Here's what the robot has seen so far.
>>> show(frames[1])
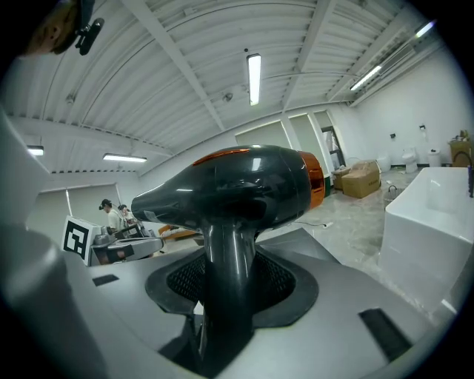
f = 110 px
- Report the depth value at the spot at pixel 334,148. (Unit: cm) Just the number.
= 300
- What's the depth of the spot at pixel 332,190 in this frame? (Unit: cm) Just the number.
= 267
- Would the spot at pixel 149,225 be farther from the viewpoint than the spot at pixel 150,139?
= yes
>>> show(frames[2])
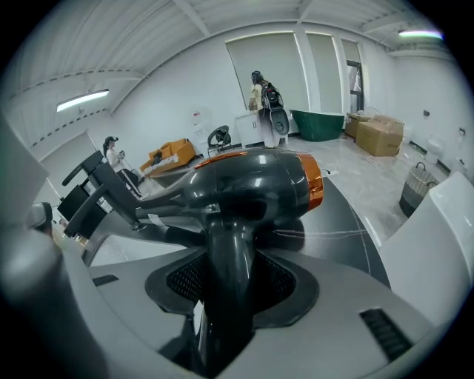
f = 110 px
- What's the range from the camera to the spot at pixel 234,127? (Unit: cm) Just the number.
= 252
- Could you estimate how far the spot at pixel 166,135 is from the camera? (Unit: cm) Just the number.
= 264
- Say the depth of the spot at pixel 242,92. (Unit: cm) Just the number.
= 204
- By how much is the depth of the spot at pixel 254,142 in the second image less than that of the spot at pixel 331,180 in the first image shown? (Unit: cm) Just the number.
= 47
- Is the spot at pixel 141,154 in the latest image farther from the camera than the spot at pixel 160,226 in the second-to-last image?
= no
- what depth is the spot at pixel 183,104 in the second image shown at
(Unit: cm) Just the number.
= 216
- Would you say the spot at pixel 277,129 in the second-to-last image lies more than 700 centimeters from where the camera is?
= no
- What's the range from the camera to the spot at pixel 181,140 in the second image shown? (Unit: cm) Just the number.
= 265
